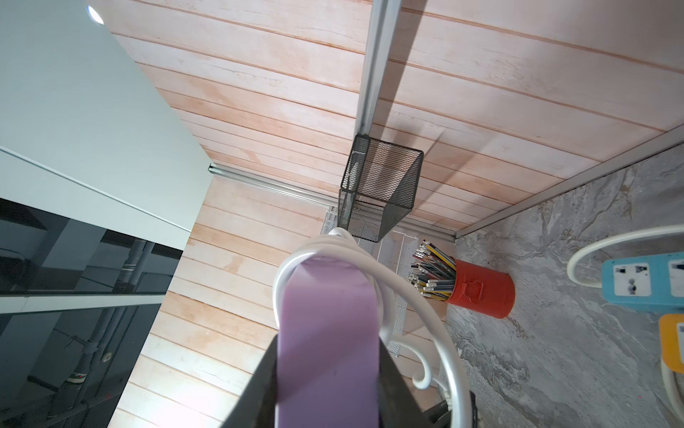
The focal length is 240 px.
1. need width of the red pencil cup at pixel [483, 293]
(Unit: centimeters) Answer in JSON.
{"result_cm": 11.6}
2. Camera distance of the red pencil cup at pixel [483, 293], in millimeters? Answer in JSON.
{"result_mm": 475}
